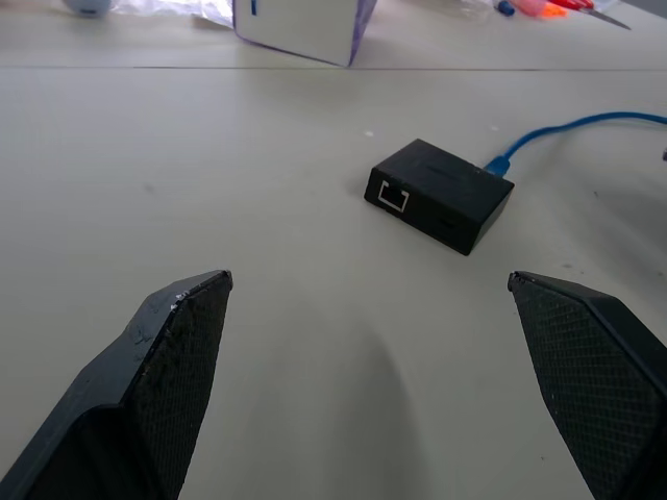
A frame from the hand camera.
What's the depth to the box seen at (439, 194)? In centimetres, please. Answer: About 17.4 cm
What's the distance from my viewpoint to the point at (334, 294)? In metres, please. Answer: About 0.143 m
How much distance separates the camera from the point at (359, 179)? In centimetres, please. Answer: About 19.9 cm
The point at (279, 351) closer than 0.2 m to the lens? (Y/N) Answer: Y
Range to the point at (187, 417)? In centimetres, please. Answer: About 7.2 cm
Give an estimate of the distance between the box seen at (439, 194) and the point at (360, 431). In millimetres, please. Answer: About 104 mm
